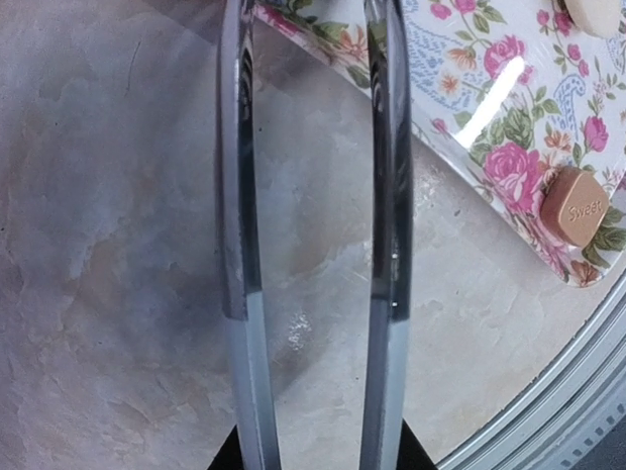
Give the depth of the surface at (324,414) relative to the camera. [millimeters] Depth: 137 mm.
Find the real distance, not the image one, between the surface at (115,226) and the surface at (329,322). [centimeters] I get 8.1 cm.
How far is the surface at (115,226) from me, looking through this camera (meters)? The surface at (115,226) sits about 0.108 m away.
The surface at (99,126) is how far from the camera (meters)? The camera is 0.097 m from the surface at (99,126).
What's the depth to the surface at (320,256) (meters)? The camera is 0.115 m from the surface at (320,256).
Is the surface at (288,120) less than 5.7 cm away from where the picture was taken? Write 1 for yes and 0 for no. 0
